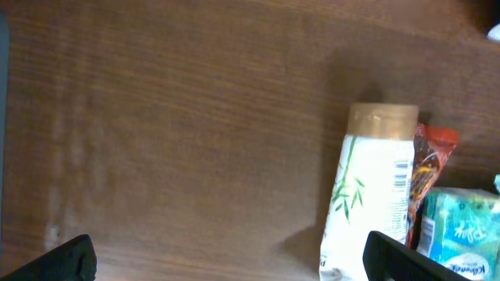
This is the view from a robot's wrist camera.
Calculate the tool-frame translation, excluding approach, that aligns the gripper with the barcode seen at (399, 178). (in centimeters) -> right 12.4, down 3.3
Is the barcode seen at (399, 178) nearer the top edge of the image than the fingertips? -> yes
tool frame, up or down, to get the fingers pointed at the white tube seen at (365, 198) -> down
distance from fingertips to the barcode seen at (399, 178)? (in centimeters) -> 16.3
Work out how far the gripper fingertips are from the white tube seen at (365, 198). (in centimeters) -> 15.1
